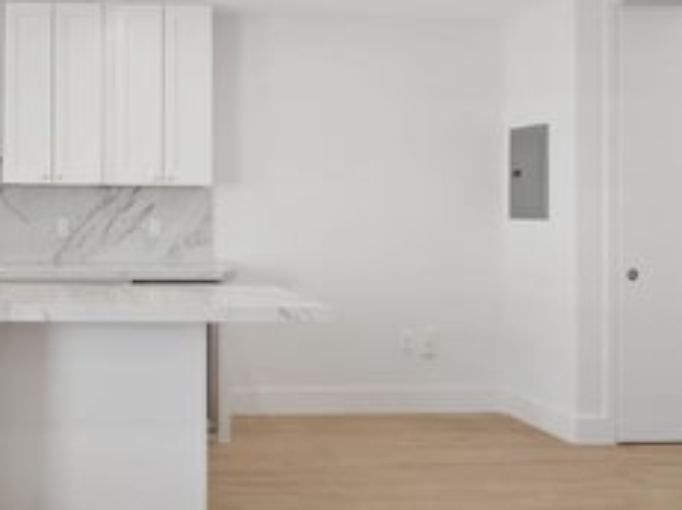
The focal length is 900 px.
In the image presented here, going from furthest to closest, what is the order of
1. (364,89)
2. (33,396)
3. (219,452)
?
(364,89)
(219,452)
(33,396)

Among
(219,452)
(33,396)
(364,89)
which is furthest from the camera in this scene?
(364,89)

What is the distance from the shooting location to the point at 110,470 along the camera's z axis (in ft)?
11.1

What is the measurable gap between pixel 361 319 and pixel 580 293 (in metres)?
1.25

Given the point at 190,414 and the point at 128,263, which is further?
the point at 128,263

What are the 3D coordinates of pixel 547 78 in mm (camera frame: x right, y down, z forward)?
(1110, -1015, 5444)

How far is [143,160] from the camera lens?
497 centimetres

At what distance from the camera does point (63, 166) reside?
4.86 metres

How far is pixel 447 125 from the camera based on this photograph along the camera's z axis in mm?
5853

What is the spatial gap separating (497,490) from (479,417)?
4.84ft

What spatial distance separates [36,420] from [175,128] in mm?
2178

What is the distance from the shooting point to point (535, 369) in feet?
18.5

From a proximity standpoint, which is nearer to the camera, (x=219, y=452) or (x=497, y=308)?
(x=219, y=452)

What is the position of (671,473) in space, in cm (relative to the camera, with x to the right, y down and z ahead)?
(149, 101, 481)

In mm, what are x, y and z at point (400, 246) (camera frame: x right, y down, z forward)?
(317, -65, 5780)

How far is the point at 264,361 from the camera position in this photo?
555cm

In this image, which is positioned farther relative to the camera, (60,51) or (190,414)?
(60,51)

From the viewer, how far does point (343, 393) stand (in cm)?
571

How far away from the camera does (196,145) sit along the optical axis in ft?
16.5

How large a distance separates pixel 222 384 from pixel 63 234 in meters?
1.32

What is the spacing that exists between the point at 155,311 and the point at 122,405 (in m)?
0.52

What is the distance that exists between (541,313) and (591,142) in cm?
102

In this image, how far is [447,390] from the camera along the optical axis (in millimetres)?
5867
